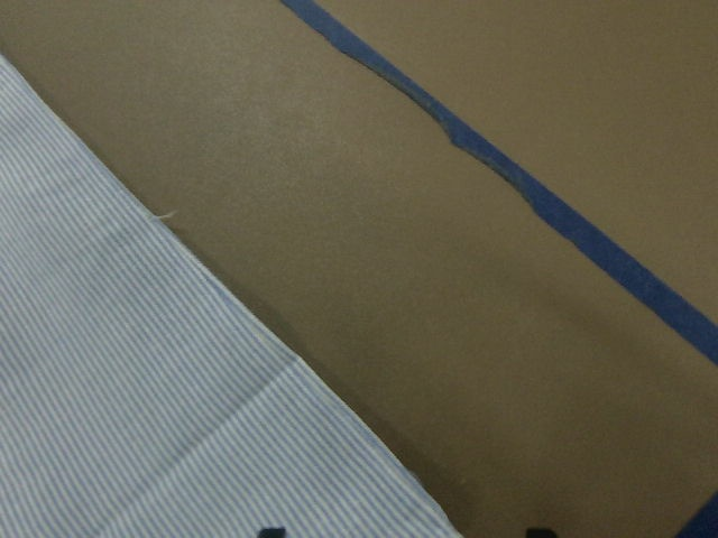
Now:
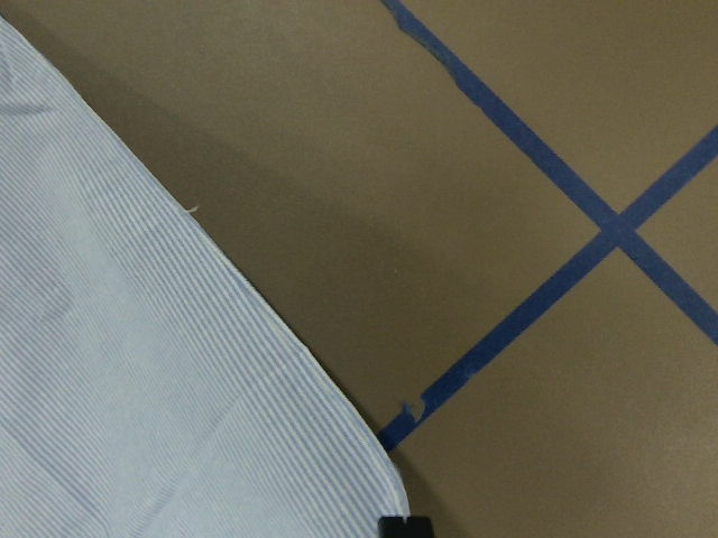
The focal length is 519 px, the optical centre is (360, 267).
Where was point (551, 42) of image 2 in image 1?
[659, 156]
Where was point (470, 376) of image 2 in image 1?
out of view
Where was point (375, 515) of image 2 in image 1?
out of view
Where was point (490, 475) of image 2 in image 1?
out of view
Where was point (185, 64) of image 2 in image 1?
[177, 190]
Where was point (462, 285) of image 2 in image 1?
[572, 506]
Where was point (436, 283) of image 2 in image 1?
[530, 501]
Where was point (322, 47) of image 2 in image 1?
[352, 168]
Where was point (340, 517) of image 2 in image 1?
out of view
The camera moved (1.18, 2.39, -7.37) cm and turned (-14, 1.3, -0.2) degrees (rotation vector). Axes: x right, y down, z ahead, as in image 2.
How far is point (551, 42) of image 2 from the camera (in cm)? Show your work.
In image 1: (659, 156)
Lens distortion: small
Corrected for the turn = (659, 156) rotated by (14, -1.3, 0.2) degrees = (669, 17)
Shift in x = 669 - 551 = 118 px
Pixels from centre = 669 - 360 = 309 px
Depth = (focal length · move right - pixels from centre · move ahead) / shift = (519 · 1.18 - 309 · (-7.37)) / 118 = (612.42 - (-2277.33)) / 118 = 2889.75 / 118 = 24.5 cm
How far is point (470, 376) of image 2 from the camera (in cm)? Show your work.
In image 1: out of view, so can't triangulate
Estimated depth ≈ 24.2 cm
